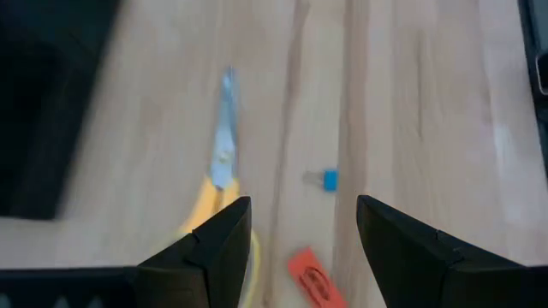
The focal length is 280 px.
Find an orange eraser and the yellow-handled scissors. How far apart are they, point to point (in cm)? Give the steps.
Orange eraser: at (311, 277), depth ≈ 19.1 cm
Yellow-handled scissors: at (219, 191), depth ≈ 19.9 cm
Offset across the image ≈ 8.7 cm
Depth offset = 19.9 − 19.1 = 0.8 cm
Total distance = √(offset across the image² + depth offset²) = √(8.7² + 0.8²) = 8.7 cm
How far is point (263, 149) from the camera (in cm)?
21.9
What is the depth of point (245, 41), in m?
0.245
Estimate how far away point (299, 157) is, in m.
0.221
